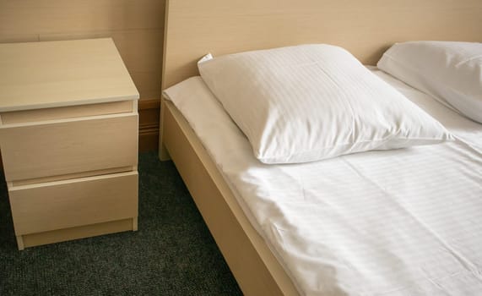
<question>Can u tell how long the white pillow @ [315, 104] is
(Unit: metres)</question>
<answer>0.77</answer>
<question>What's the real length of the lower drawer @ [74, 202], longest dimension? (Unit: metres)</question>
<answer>0.39</answer>
